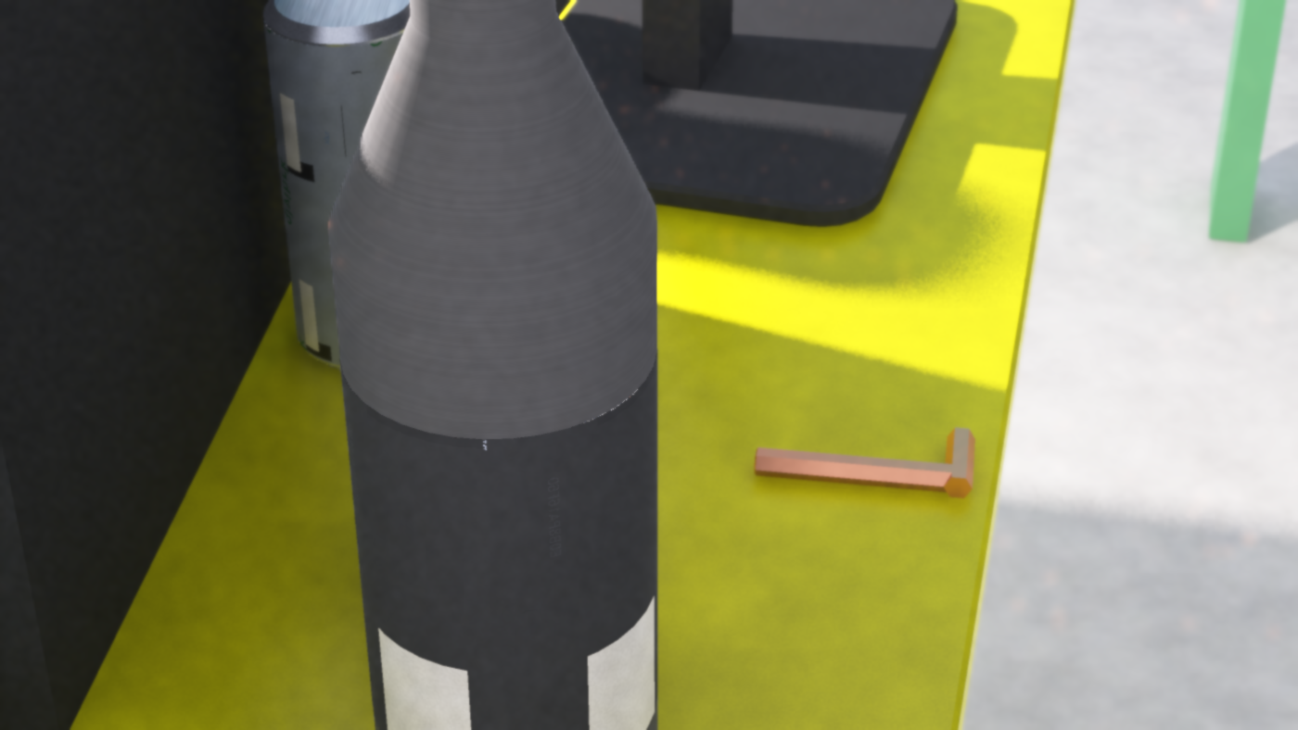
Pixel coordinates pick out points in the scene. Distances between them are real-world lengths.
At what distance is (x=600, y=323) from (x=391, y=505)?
0.071 m

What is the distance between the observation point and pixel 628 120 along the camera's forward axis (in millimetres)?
943

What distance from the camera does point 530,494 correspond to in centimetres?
52.6

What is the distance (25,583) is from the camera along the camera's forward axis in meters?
0.617

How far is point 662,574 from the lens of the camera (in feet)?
2.338

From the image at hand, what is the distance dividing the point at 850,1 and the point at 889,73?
7.4 cm

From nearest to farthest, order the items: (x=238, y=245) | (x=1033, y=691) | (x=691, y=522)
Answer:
(x=691, y=522), (x=238, y=245), (x=1033, y=691)

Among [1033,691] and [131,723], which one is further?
[1033,691]

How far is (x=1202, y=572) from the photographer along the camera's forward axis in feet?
6.528

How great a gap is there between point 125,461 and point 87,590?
0.146ft

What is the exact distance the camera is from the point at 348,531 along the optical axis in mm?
731

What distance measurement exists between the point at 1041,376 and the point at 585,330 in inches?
70.06

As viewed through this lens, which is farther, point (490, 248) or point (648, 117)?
point (648, 117)

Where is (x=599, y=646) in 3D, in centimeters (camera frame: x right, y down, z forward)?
(-1.2, 6.9, 56.1)

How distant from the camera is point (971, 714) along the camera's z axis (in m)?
1.840

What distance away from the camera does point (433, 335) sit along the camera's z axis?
0.503 metres

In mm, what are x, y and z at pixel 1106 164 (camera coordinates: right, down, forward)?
(521, -229, 2599)
